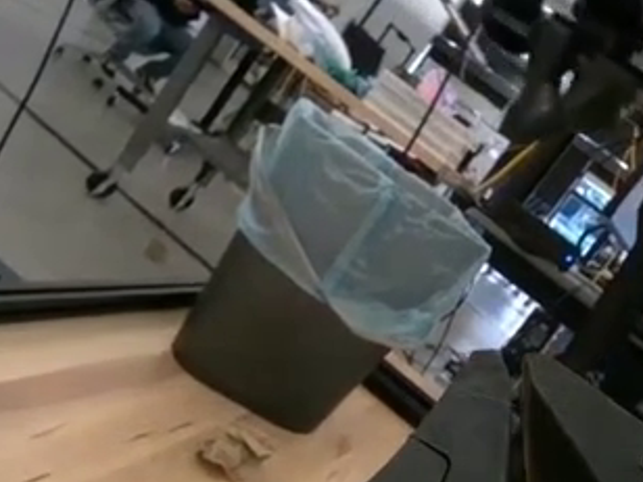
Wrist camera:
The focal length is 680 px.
Q1. What's the camera's distance to point 289,174?
A1. roughly 0.52 m

Q2. Give me the direct distance from point 90,261 to point 289,174.
A2. roughly 1.93 m

Q3. Tell me the distance from the camera to point 291,180.
A3. roughly 0.52 m

Q4. Estimate how far from the lens point 556,297 is.
A4. roughly 1.27 m

